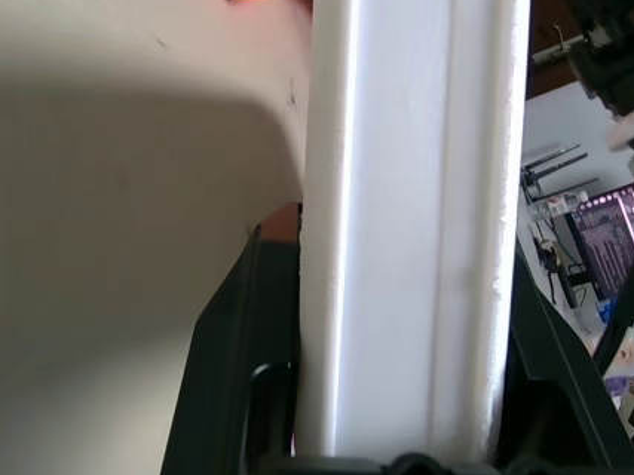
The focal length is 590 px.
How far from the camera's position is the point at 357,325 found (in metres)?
0.078

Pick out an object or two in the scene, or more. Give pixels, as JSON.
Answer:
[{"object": "case", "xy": [417, 137]}]

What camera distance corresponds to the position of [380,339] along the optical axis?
7.8 centimetres

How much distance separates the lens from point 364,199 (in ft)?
0.252

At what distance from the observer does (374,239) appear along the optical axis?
0.254 ft

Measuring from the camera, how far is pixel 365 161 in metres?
0.077
